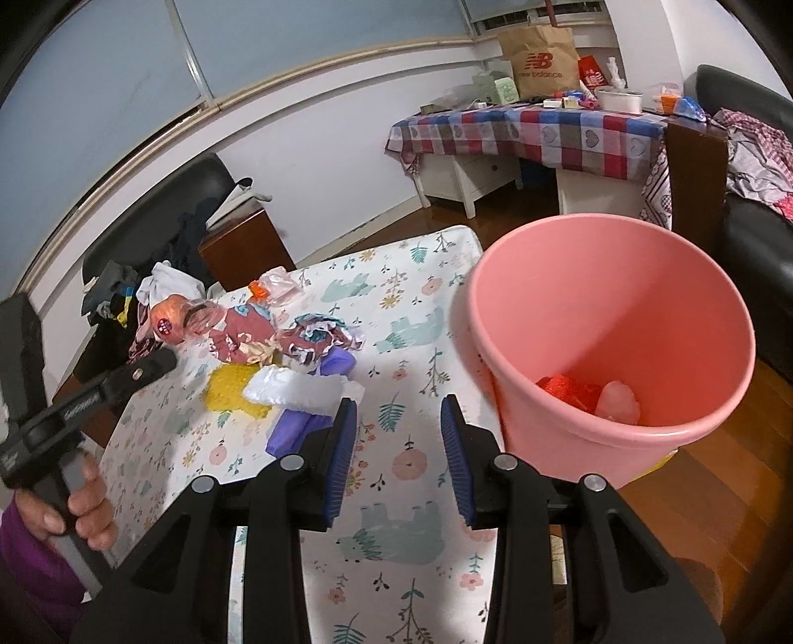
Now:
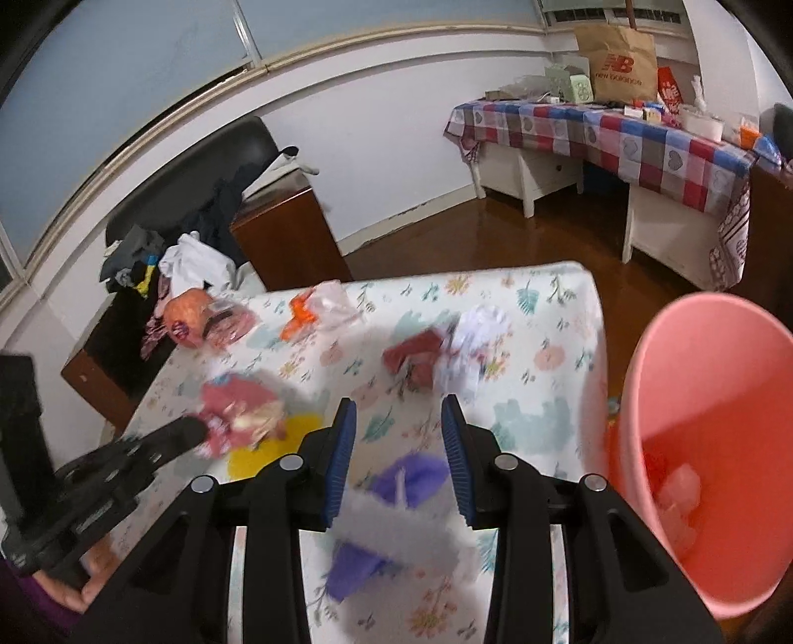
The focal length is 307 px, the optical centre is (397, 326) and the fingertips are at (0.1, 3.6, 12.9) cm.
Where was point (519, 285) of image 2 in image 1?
[411, 245]
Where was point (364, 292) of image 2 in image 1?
[302, 273]
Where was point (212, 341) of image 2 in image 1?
[191, 329]
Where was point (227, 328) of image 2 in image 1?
[202, 318]
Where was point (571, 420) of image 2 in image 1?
[444, 318]
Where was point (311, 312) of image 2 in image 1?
[263, 288]
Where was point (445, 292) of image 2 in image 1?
[359, 261]
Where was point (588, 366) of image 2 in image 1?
[458, 283]
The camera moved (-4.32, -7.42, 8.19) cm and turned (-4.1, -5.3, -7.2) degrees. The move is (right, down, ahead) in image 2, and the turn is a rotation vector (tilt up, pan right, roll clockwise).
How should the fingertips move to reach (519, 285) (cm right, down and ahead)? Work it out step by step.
Match in image 1: (411, 245)
Lens distortion: too large to triangulate
Depth ≈ 24.1 cm
Right of the camera ≈ 10.2 cm
Down from the camera ≈ -3.4 cm
From the fingertips = (right, down, depth) - fingertips = (10.2, -3.4, 24.1) - (0.1, 3.6, 12.9) = (10.1, -7.0, 11.2) cm
Between the fingers? no
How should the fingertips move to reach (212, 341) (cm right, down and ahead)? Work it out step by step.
Match in image 1: (191, 329)
Lens distortion: too large to triangulate
Depth ≈ 29.6 cm
Right of the camera ≈ -20.7 cm
Down from the camera ≈ 1.6 cm
From the fingertips = (right, down, depth) - fingertips = (-20.7, 1.6, 29.6) - (0.1, 3.6, 12.9) = (-20.8, -2.0, 16.7) cm
Between the fingers? no
